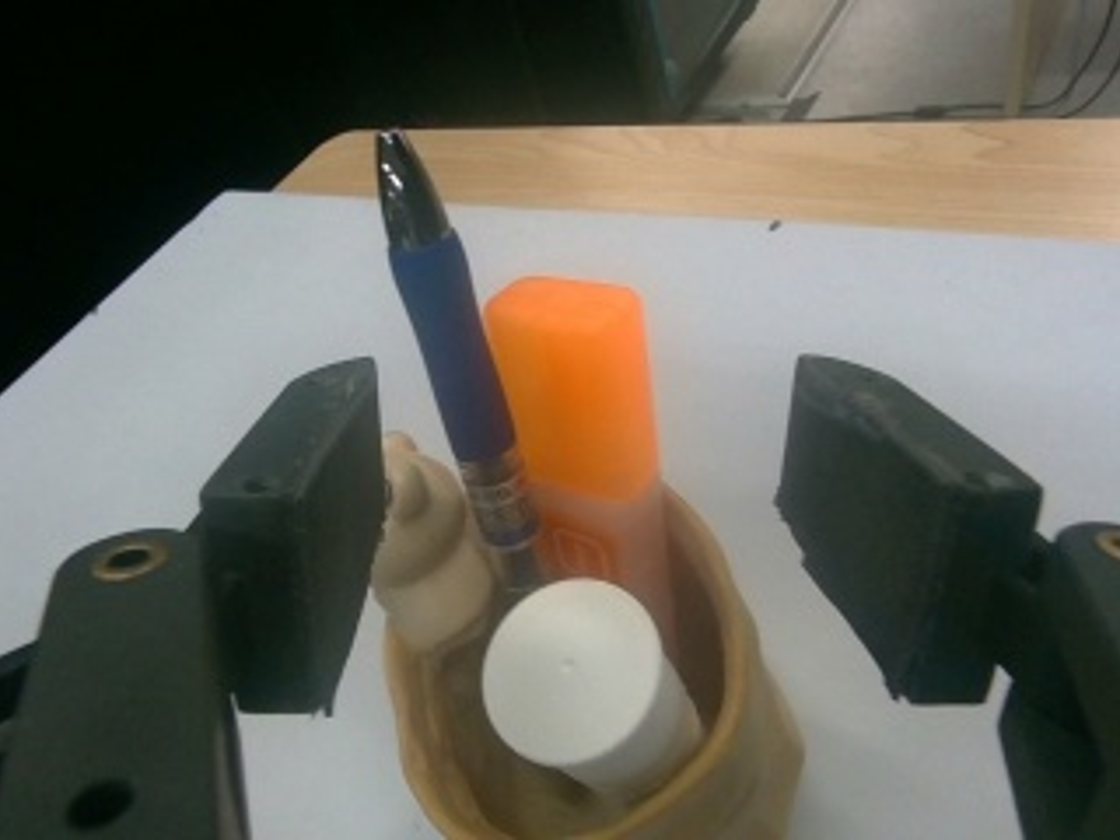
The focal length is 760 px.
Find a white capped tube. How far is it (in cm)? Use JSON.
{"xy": [579, 684], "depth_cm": 10.5}
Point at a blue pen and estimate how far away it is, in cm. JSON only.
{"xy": [446, 330], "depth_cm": 12.1}
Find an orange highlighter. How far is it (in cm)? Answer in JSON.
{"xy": [579, 421], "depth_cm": 12.4}
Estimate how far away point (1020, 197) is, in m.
0.296
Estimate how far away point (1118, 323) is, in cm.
22.3
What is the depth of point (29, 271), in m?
0.714
